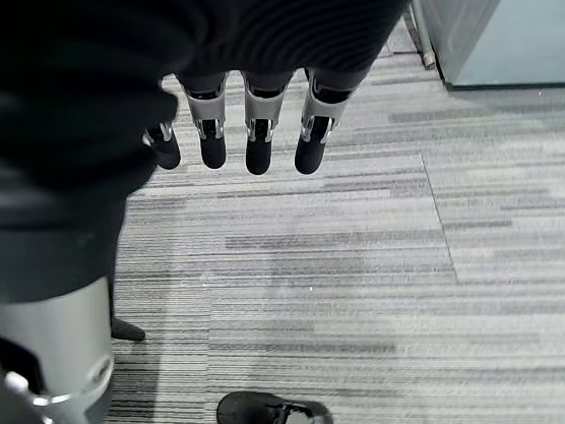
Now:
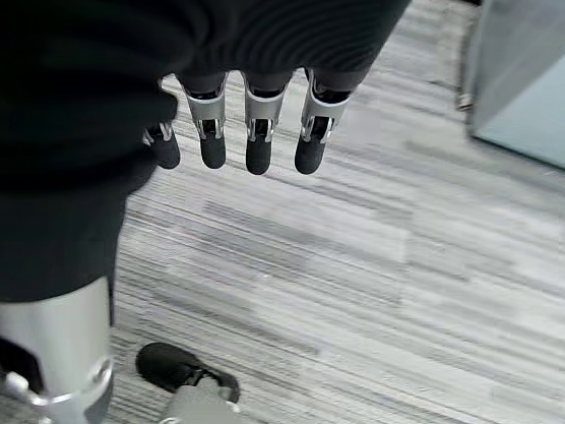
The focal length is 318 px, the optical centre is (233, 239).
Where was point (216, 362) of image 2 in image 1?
[296, 393]
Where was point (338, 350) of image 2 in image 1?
[413, 338]
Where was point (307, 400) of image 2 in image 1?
[402, 401]
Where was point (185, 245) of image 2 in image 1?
[221, 287]
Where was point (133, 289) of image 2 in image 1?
[188, 347]
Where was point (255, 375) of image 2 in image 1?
[340, 394]
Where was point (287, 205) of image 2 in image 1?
[303, 215]
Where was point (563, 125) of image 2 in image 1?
[535, 46]
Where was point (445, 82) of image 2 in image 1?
[405, 50]
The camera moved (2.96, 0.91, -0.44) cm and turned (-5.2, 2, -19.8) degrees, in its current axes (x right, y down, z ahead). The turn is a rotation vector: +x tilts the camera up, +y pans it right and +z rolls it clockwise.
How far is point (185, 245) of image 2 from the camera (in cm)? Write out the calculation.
Same point in image 1: (221, 287)
Lens distortion: small
Corrected for the turn = (221, 287) rotated by (5.2, -2, 19.8) degrees = (200, 250)
Parallax in x = 200 - 185 = 15 px
Pixels from centre = 200 - 233 = -33 px
Depth = (focal length * move right - pixels from centre * move ahead) / parallax = (318 * 2.96 - (-33) * (-0.44)) / 15 = (941.28 - 14.52) / 15 = 926.76 / 15 = 61.8 cm
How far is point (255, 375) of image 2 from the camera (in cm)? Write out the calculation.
Same point in image 1: (340, 394)
Lens distortion: small
Corrected for the turn = (340, 394) rotated by (5.2, -2, 19.8) degrees = (273, 383)
Parallax in x = 273 - 255 = 18 px
Pixels from centre = 273 - 233 = 40 px
Depth = (focal length * move right - pixels from centre * move ahead) / parallax = (318 * 2.96 - 40 * (-0.44)) / 18 = (941.28 - (-17.6)) / 18 = 958.88 / 18 = 53.3 cm
